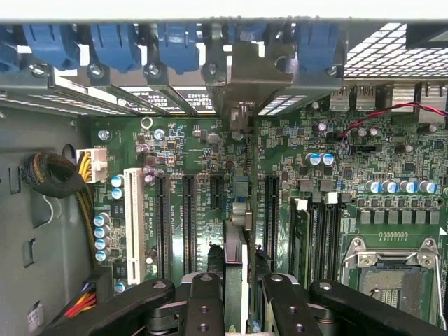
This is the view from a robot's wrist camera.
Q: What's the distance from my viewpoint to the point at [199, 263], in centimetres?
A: 21.3 centimetres.
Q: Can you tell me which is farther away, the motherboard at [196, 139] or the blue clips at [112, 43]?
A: Probably the motherboard.
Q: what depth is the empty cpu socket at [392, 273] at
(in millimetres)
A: 212 millimetres.
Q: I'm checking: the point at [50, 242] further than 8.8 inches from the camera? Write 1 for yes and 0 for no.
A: 0
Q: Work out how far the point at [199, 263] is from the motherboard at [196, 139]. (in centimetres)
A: Best guess: 9.5 centimetres.
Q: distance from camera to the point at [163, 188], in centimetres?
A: Estimated at 20.6 centimetres.
